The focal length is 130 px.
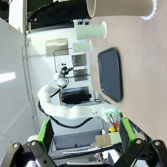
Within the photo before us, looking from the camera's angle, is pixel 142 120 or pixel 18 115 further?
pixel 18 115

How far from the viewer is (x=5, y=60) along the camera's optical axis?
2.672 metres

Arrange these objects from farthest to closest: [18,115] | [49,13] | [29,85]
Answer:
1. [29,85]
2. [18,115]
3. [49,13]

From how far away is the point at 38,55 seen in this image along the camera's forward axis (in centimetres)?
423.4

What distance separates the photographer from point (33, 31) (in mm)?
4135

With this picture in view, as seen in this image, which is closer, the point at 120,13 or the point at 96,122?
the point at 120,13

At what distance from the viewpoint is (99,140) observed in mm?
756

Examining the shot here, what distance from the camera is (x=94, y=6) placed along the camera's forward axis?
287 mm

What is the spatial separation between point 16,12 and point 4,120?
354.6cm

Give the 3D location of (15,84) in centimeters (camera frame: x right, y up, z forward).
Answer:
(-187.4, -1.5, 315.8)

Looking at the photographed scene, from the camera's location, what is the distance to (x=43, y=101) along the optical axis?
111.4 centimetres

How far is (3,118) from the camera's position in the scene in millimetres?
2283

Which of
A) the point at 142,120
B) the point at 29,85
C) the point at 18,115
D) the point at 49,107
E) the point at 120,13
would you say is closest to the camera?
the point at 120,13

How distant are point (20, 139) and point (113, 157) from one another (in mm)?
2790

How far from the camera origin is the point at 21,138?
9.566 feet

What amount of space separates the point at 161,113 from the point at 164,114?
0.45 inches

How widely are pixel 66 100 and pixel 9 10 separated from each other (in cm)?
396.8

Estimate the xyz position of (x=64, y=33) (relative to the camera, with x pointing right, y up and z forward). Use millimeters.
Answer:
(-699, 1808, 4297)

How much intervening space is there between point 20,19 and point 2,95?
2.727 meters

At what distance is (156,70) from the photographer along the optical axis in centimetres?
29.7

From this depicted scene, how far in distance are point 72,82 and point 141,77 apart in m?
4.151

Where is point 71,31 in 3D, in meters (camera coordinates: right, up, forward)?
(-0.451, 1.907, 4.321)

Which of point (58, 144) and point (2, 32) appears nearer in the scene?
point (2, 32)
